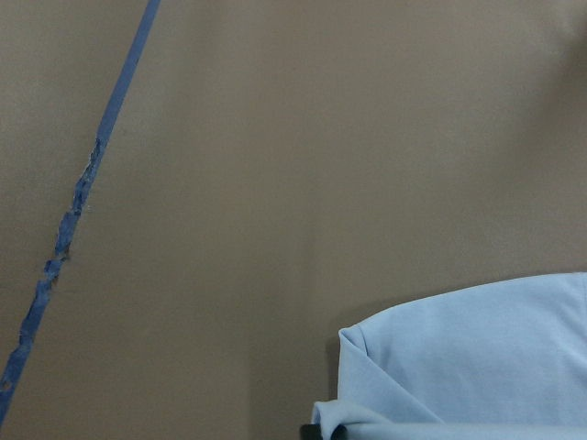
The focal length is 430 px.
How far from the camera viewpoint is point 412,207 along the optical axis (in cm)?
28.1

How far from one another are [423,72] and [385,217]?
12.6cm

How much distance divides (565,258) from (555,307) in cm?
3.6

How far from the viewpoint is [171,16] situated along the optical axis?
33.7cm

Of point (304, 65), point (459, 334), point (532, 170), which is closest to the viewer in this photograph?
point (459, 334)

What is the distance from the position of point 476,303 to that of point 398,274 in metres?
0.048

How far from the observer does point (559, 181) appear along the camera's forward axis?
0.292 meters

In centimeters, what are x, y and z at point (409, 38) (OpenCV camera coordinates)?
(9.1, -14.5, 33.6)

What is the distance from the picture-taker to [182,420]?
229mm

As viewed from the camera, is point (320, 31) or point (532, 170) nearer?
point (532, 170)

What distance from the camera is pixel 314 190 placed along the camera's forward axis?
0.283 metres

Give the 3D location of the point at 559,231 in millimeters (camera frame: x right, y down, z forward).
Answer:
(173, 6, 278)

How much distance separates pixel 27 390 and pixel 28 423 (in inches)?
0.67

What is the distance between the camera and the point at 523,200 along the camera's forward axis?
0.286 metres

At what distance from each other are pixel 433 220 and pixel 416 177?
0.106 ft

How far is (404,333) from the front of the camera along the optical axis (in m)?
0.245

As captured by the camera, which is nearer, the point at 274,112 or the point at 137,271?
the point at 137,271

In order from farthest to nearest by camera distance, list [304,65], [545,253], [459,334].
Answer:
[304,65] → [545,253] → [459,334]

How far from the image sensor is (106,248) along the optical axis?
0.263 meters

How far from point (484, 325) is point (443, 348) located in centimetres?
3.0

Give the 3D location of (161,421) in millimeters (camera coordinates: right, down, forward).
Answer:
(-71, 107, 228)

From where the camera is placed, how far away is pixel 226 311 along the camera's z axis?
251mm

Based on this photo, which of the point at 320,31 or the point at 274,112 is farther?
the point at 320,31
